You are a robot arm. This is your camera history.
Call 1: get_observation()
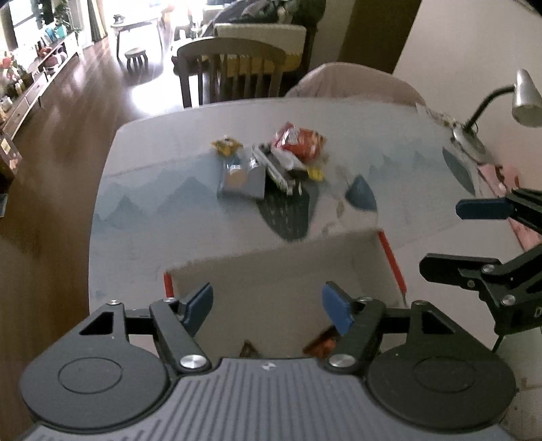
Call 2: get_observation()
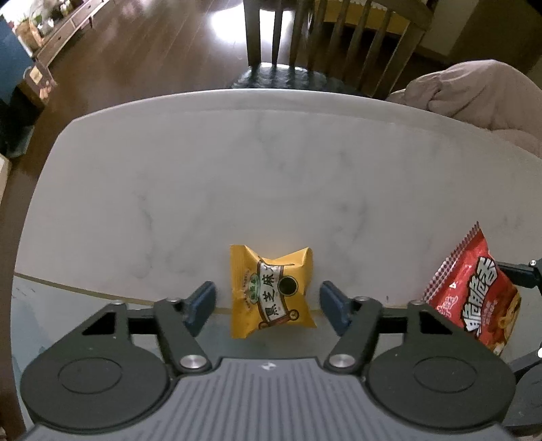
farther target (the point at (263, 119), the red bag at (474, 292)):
The point at (263, 119).
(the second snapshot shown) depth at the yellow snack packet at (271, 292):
14.2 cm.
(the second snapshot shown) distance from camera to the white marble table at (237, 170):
18.7 cm.
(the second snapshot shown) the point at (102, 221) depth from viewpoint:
17.5 cm.
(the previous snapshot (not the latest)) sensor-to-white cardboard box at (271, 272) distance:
34.0 cm.
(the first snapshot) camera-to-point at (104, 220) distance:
39.4 cm.
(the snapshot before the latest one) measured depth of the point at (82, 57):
244.3 cm.
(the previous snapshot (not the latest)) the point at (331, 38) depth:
175.2 cm.
